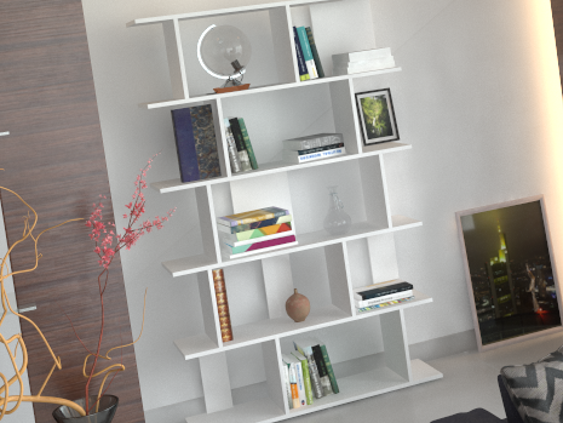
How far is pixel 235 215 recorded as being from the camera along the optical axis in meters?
4.89

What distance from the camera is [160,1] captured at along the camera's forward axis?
4801 millimetres

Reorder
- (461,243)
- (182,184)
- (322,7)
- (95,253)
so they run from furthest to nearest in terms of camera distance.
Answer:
(461,243), (322,7), (182,184), (95,253)

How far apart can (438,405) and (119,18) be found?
2.19 m

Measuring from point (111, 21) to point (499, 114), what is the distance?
1.95m

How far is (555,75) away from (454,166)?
2.38ft

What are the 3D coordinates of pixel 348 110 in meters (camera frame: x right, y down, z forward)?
(0.30, -0.45, 4.83)

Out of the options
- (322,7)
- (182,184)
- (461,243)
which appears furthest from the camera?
(461,243)

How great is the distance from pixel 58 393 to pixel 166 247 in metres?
3.04

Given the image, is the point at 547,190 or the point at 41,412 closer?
the point at 41,412

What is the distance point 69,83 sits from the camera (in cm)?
185

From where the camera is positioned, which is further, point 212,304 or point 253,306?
point 253,306

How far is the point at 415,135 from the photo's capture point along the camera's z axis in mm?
5188

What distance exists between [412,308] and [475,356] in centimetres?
39

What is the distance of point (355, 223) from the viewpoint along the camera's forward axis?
5.12 m

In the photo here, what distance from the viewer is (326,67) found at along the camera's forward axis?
16.4ft

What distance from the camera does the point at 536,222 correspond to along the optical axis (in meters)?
5.40

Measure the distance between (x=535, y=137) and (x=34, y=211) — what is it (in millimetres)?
4053

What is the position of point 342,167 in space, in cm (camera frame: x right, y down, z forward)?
(29, -21, 511)

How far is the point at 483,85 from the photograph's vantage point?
5.25 m

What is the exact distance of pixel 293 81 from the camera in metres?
4.72

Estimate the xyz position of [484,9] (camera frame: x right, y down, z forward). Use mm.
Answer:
(1012, -1006, 5214)
